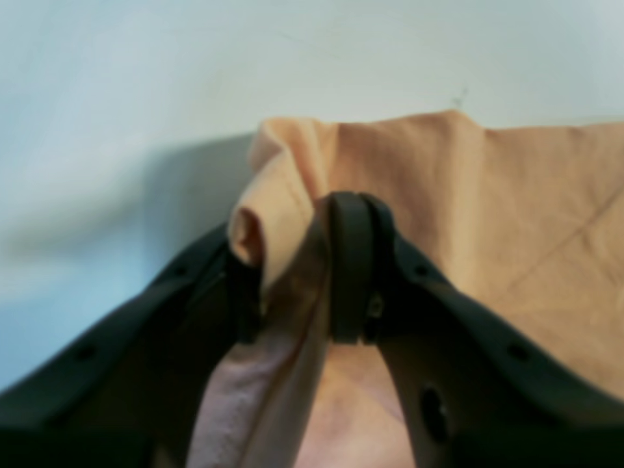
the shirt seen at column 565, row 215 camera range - 16 cm.
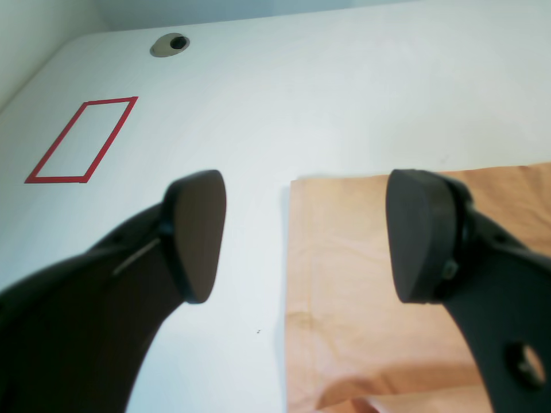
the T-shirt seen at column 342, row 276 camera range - 25 cm.
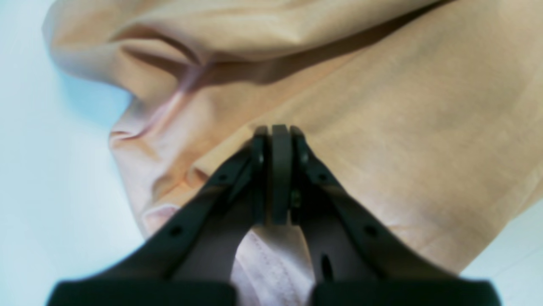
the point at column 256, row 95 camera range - 13 cm.
